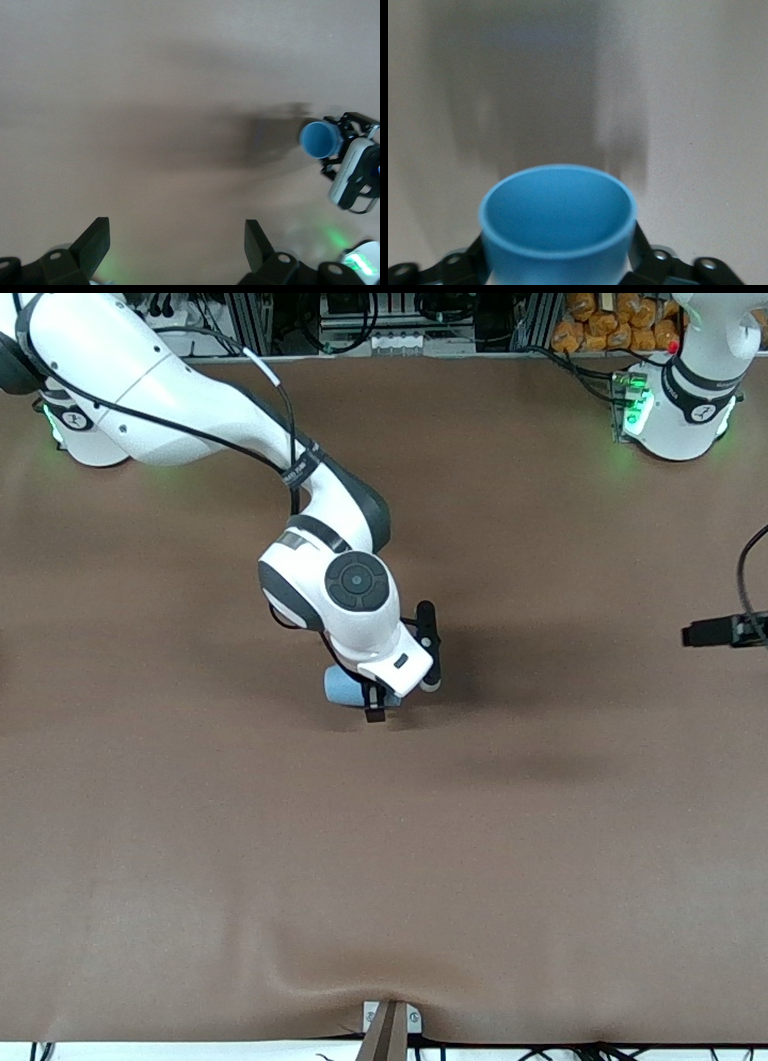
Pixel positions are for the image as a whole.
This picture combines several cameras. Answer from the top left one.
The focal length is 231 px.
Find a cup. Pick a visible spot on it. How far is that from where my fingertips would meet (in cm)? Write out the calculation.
Where the fingertips would meet: at (177, 232), depth ≈ 16.4 cm
Cup: at (319, 139), depth ≈ 49.6 cm
Ahead = object depth - fingertip depth = 49.6 - 16.4 = 33.2 cm
Right of the fingertips ≈ 28.8 cm
Down from the fingertips ≈ -7.4 cm
Total distance = sqrt(ahead^2 + right^2 + down^2) = sqrt(33.2^2 + 28.8^2 + (-7.4)^2) = 44.6 cm
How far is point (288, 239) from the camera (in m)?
0.75
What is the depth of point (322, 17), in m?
0.44
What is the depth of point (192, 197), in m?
0.56
